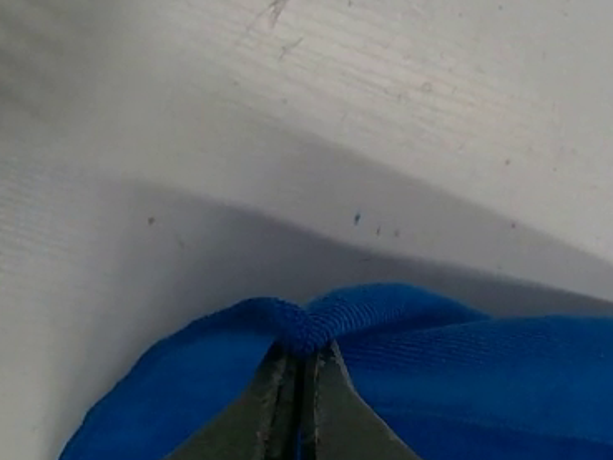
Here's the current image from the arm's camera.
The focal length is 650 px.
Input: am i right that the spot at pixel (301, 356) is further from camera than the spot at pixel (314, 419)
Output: yes
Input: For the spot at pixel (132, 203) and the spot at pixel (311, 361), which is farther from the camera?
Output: spot at pixel (132, 203)
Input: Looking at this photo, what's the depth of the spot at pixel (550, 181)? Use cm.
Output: 26.9
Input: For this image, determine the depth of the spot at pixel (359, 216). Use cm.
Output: 25.5
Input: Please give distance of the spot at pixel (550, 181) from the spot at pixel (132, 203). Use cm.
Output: 17.0
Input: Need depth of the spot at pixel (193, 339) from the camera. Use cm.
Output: 25.4
